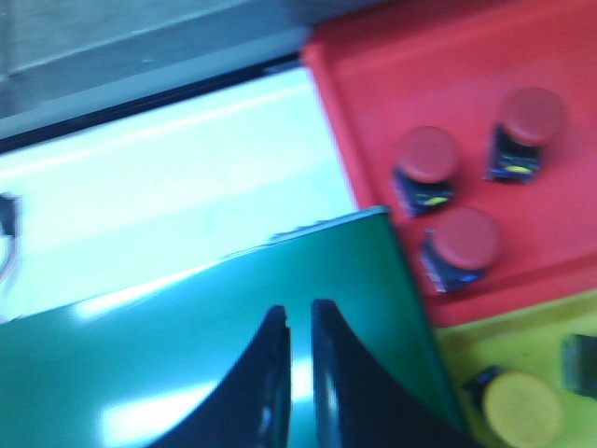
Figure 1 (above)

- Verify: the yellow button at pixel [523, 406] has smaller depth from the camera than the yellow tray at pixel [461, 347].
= yes
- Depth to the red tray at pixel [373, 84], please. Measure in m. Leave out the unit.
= 0.394
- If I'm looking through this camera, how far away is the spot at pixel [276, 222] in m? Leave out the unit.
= 0.370
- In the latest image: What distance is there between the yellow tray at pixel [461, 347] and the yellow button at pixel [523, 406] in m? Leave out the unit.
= 0.081
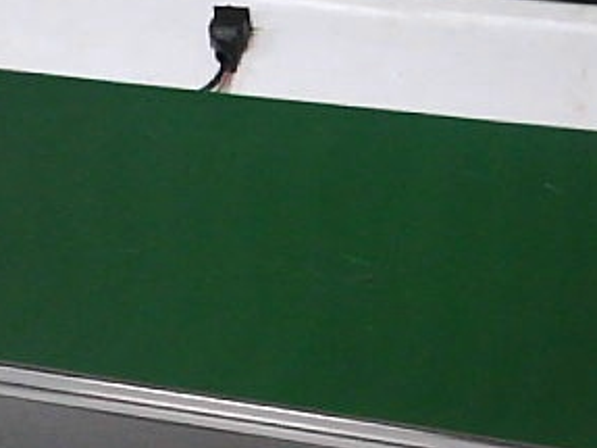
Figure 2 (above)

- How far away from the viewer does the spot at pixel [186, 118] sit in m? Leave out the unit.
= 0.437
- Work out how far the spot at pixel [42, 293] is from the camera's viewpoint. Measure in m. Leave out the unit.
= 0.381
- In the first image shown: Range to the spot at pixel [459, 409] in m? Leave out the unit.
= 0.252
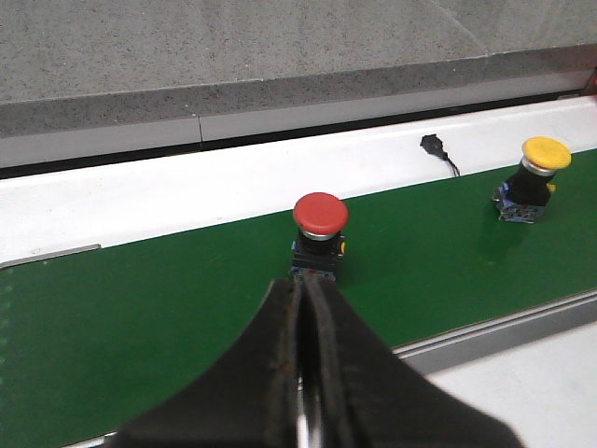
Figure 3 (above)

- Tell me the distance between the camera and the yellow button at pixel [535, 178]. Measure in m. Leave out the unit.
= 0.380
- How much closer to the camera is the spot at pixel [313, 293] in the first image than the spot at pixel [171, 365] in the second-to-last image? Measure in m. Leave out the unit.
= 0.080
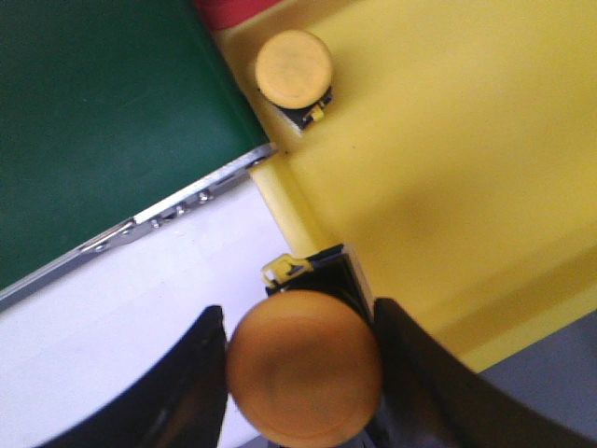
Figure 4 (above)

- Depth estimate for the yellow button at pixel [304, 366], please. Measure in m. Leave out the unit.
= 0.098
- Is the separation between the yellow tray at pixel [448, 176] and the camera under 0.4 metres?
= yes
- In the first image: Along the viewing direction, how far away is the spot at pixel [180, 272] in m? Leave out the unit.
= 0.290
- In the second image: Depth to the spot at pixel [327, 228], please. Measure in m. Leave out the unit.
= 0.392
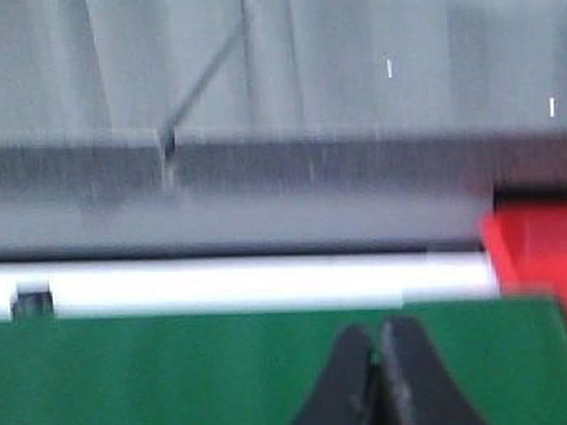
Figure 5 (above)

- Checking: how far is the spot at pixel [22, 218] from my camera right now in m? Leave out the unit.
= 0.588
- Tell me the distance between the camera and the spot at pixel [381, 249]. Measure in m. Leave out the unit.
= 0.583
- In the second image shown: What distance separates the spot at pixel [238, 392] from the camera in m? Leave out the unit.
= 0.346
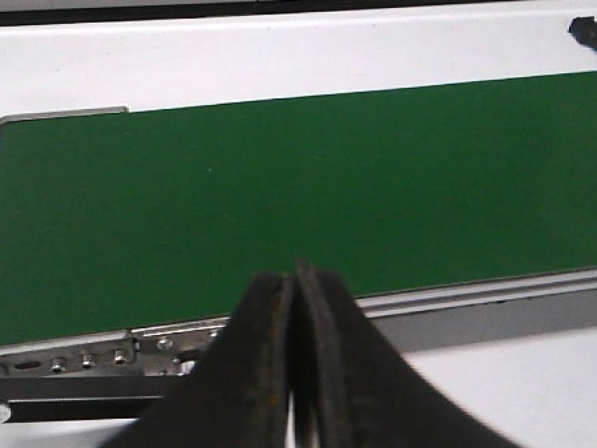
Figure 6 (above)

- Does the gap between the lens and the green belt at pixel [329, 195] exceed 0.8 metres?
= no
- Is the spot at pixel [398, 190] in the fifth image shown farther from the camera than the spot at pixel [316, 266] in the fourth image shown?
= yes
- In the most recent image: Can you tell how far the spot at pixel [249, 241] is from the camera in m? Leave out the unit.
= 0.352
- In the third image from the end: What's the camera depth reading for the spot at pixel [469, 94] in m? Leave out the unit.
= 0.302
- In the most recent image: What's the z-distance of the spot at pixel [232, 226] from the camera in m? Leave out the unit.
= 0.357
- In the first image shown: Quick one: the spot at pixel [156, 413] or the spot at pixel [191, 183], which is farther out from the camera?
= spot at pixel [191, 183]
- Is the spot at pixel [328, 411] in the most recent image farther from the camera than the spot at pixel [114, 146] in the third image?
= no
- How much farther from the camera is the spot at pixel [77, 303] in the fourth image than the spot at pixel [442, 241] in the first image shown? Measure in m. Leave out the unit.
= 0.040
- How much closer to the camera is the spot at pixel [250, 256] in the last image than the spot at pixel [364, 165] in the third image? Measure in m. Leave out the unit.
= 0.222
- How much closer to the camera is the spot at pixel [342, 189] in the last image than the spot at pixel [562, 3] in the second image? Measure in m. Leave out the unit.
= 0.204
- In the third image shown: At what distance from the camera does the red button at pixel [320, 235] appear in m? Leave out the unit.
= 0.311
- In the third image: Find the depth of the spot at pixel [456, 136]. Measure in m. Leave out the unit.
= 0.618
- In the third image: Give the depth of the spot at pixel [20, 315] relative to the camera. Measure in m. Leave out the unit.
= 0.331
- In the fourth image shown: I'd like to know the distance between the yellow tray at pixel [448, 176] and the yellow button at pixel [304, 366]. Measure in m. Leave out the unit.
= 0.233
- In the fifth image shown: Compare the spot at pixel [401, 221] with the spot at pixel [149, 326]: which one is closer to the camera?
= spot at pixel [149, 326]
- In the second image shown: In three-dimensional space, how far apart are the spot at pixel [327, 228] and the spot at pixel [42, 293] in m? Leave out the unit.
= 0.109
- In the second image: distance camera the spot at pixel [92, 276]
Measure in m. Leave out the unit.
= 0.385
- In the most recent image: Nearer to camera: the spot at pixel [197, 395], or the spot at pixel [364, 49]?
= spot at pixel [197, 395]
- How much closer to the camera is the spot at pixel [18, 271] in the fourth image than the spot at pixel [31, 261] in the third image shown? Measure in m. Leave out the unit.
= 0.126
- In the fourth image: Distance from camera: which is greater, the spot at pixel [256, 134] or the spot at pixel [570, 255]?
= spot at pixel [570, 255]
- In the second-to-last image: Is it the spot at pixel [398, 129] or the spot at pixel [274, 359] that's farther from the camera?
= spot at pixel [398, 129]
